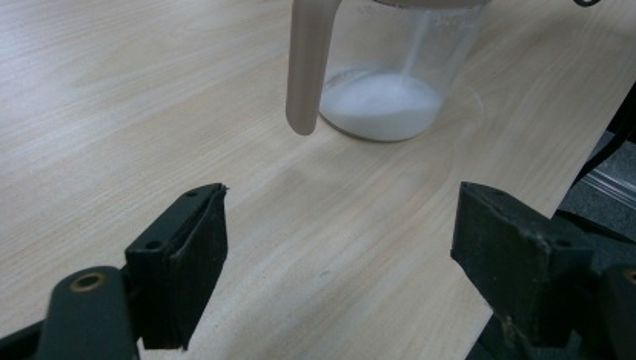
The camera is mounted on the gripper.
<question>What distance is the spot at (185, 39) from the camera at? Measure in centimetres.</question>
<answer>24.5 cm</answer>
<question>Tell me the distance from the viewpoint to the spot at (535, 70). Measure in centimetres.</question>
<answer>27.6 cm</answer>
<question>From the camera's viewpoint, is the spot at (619, 191) closer in than the spot at (109, 162)?</question>
<answer>no</answer>
<question>How far is the spot at (31, 174) from where the picture was taken? Measure in centimetres.</question>
<answer>15.7 cm</answer>
